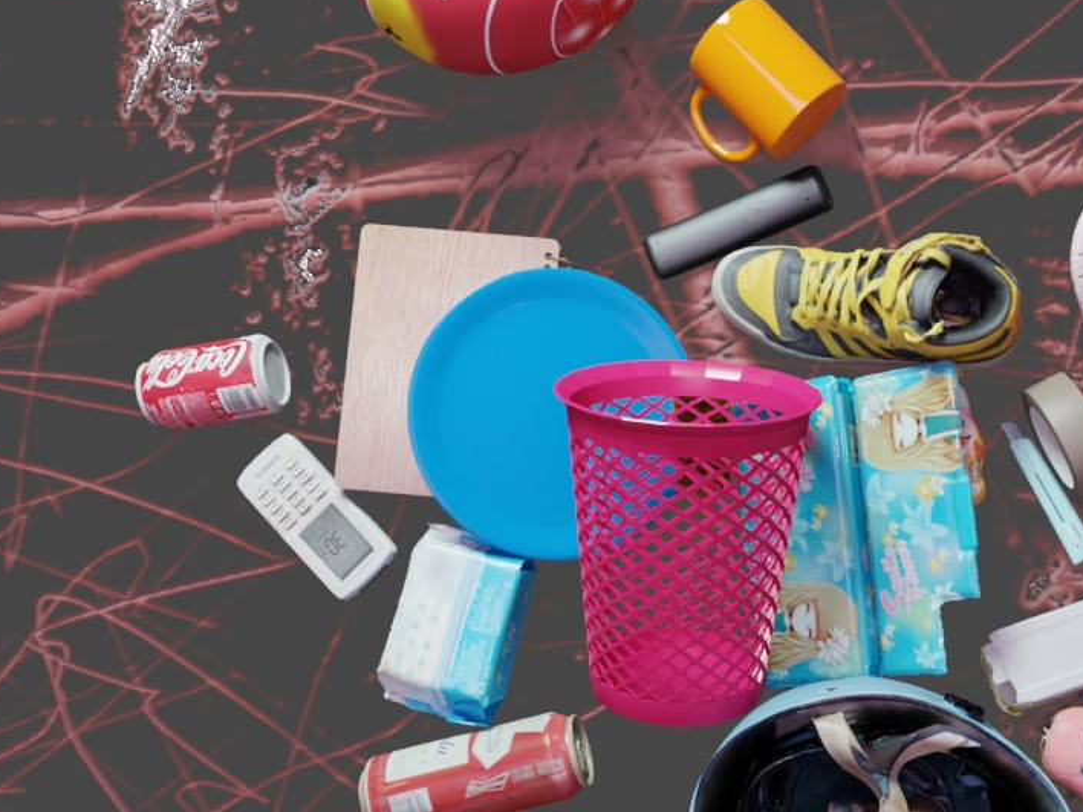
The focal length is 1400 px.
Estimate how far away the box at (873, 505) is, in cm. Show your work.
Edges: (875, 373), (875, 675)
Real size across the view ≈ 22.2 cm
Size in pixels = 675 - 373 = 302 px
Depth = focal length · real size / size in pixels = 1400 · 22.2 / 302 = 102.9 cm
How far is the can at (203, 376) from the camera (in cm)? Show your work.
Edges: (136, 396), (289, 369)
Real size across the view ≈ 12.4 cm
Size in pixels = √((289 - 136)² + (396 - 369)²) = 155 px
Depth = focal length · real size / size in pixels = 1400 · 12.4 / 155 = 112.0 cm
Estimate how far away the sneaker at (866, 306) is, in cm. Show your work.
Edges: (712, 296), (1021, 296)
Real size across the view ≈ 22.8 cm
Size in pixels = 1021 - 712 = 309 px
Depth = focal length · real size / size in pixels = 1400 · 22.8 / 309 = 103.3 cm
